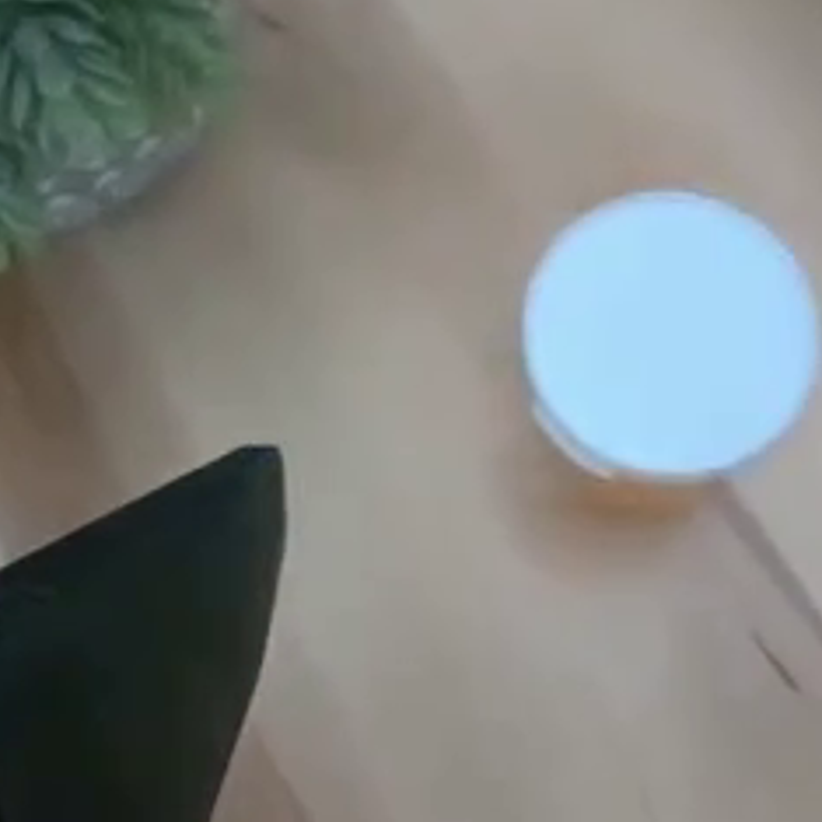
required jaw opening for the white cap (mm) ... 43
